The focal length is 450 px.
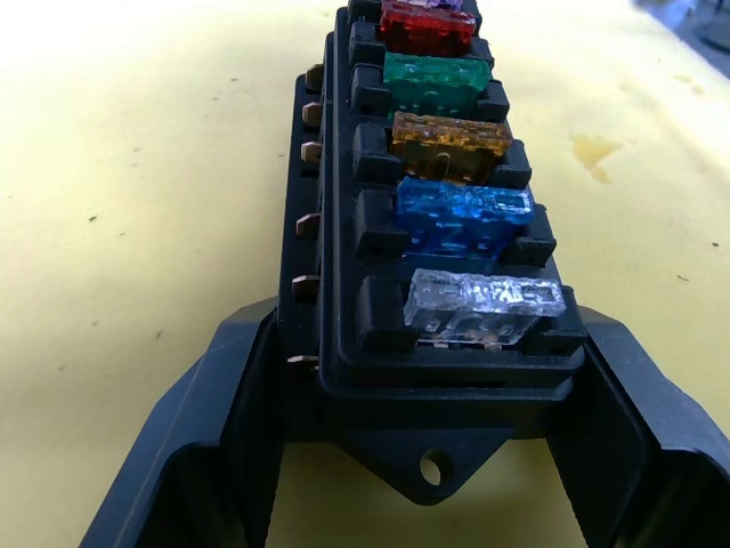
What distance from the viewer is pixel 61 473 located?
0.256 ft

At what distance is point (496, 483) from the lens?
0.079 metres

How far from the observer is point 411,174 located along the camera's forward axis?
0.291 ft

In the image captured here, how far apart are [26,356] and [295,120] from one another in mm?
78

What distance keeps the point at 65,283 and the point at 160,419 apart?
0.060 metres

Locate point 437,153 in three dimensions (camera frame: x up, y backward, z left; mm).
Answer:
(23, -85, -14)

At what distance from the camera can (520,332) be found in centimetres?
6.7

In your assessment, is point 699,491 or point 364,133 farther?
point 364,133

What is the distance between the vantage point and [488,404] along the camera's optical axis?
70 mm

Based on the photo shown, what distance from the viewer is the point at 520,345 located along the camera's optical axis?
2.69 inches

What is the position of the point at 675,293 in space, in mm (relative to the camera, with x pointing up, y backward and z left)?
(-5, -117, -82)

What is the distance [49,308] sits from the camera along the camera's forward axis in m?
0.098

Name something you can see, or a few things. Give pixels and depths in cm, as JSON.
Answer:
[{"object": "fuse box", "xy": [439, 228], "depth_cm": 7.3}]

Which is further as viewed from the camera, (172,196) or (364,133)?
(172,196)

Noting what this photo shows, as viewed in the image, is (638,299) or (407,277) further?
(638,299)

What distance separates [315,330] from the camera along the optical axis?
0.076 m

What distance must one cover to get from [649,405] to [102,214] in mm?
124
